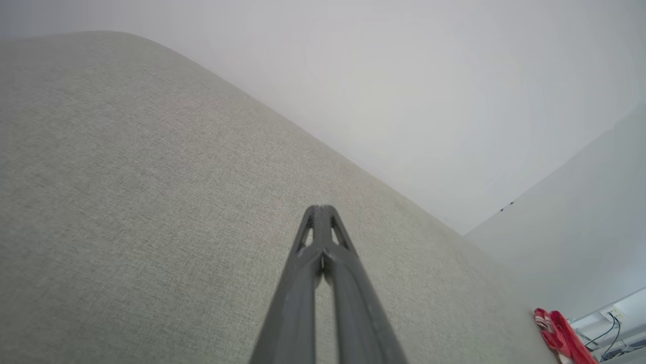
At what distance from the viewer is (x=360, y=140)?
2.203 feet

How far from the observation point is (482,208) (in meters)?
0.796

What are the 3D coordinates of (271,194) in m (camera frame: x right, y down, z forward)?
(-0.055, 0.022, 0.278)

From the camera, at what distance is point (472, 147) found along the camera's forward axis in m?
0.677

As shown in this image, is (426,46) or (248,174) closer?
(248,174)

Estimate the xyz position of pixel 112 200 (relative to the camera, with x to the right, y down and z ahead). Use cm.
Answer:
(-15.5, 1.9, 18.1)

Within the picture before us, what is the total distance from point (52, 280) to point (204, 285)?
3.33 inches

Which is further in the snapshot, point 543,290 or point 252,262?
point 543,290

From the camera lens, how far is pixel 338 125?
649 millimetres

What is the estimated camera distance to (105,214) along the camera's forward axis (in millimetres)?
173

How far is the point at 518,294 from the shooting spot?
1.674 ft

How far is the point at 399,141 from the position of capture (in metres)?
0.672

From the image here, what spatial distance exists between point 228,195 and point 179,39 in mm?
495

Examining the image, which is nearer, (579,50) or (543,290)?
(579,50)

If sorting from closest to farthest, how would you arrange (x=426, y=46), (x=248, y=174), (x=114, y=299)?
(x=114, y=299) < (x=248, y=174) < (x=426, y=46)

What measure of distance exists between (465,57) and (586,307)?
4.684ft

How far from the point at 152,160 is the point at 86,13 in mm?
582

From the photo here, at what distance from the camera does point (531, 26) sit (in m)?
0.511

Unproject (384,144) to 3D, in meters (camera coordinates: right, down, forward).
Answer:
(0.172, -0.083, 0.678)

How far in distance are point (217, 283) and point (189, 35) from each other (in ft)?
1.866

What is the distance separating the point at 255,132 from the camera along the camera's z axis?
0.355 meters

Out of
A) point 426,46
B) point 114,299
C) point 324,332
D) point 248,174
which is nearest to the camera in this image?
point 114,299

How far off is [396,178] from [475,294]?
1.307ft
